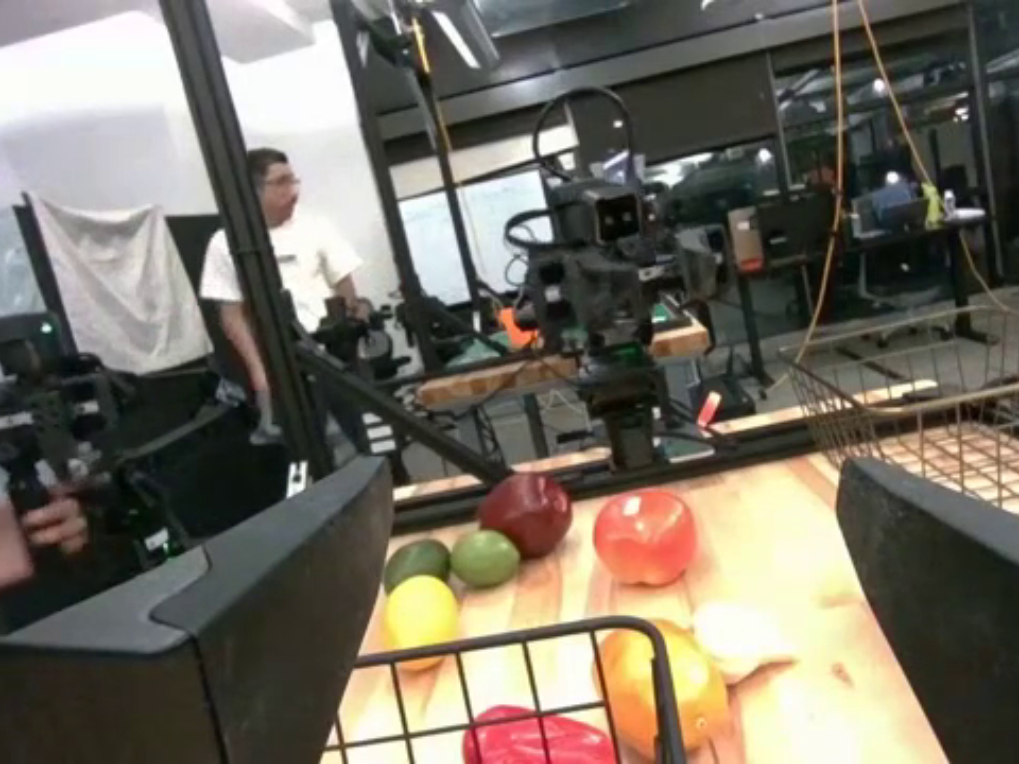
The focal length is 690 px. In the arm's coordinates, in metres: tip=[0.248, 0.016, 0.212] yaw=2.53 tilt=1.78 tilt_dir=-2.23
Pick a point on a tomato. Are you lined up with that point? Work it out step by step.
Tomato: pixel (644, 523)
Where the gripper would land if it went straight down: below the picture
Gap right in the picture ≈ 0.016 m
Gap up in the picture ≈ 0.400 m
Picture right, in the arm's axes = (cos(yaw), sin(yaw)) = (cos(2.53), sin(2.53)) = (-0.819, 0.574)
Picture up, in the arm's axes = (-sin(yaw), cos(yaw)) = (-0.574, -0.819)
Move = gap right · picture right + gap up · picture up = 0.016 · (-0.819, 0.574) + 0.400 · (-0.574, -0.819) = (-0.243, -0.318) m
New position = tip + move = (0.248, 0.016) + (-0.243, -0.318) = (0.005, -0.302) m
Length of the move = √((-0.243)² + (-0.318)²) = 0.400 m
Lined up (within 0.02 m)? 0.400 ≥ 0.02, so no
